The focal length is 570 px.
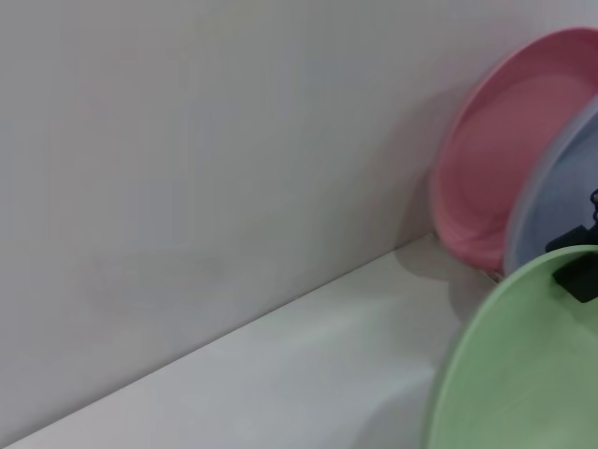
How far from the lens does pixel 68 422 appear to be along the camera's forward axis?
435 mm

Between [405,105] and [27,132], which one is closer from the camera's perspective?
[27,132]

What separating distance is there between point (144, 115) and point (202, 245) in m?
0.114

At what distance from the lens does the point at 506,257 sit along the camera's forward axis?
14.76 inches

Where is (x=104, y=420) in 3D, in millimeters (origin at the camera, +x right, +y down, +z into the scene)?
(-142, 146, 432)

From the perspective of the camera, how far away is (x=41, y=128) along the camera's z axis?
0.290 metres

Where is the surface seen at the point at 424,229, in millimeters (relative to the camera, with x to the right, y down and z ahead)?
(123, 2, 533)

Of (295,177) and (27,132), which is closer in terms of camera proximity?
(27,132)

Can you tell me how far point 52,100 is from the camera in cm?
28.4

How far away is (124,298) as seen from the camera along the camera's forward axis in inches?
15.46

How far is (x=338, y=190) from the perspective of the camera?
17.12 inches

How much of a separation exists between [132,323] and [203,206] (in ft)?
0.350

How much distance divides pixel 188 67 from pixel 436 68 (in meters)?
0.189

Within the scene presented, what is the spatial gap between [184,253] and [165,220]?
0.117 feet

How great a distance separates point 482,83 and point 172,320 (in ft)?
0.915

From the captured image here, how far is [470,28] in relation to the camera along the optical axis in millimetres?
401

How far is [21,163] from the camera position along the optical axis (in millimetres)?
296

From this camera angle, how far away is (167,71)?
304 millimetres

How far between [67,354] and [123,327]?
4.0cm

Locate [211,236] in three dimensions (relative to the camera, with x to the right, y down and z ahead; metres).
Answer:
(-0.057, 0.006, 0.397)

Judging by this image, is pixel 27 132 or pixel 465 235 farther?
pixel 465 235
